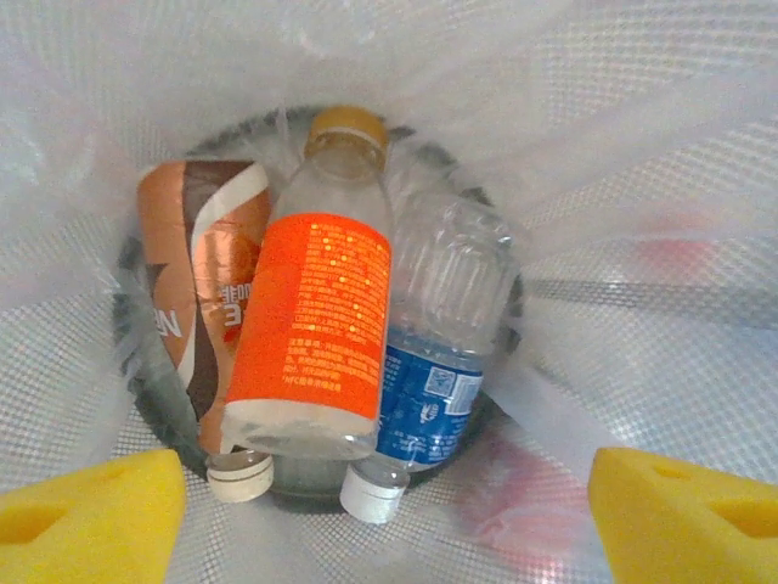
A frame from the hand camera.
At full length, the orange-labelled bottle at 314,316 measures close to 6.0 in.
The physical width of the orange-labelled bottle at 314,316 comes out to 2.2 in.
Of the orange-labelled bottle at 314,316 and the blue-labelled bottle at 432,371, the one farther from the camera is the blue-labelled bottle.
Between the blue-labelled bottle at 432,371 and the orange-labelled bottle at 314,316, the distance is 2.7 in.
